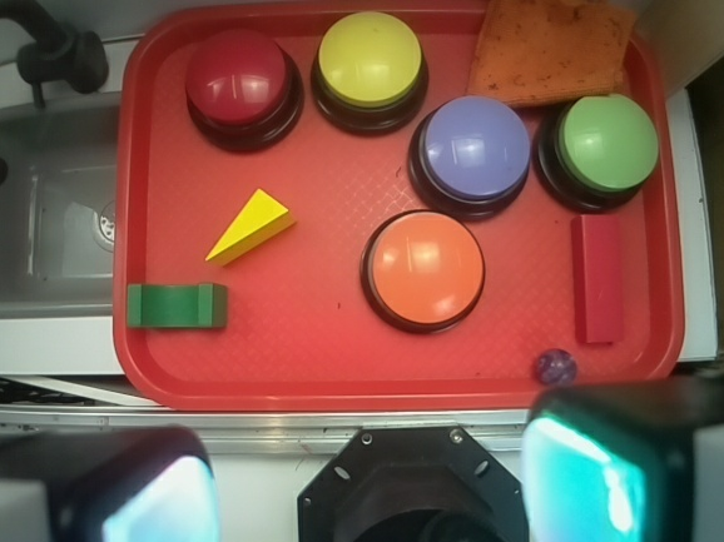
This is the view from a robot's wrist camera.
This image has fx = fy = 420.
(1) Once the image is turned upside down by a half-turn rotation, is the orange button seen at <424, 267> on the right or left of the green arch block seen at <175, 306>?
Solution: left
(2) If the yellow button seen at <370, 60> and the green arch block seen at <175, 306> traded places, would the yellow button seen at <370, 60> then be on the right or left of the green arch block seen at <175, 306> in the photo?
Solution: left
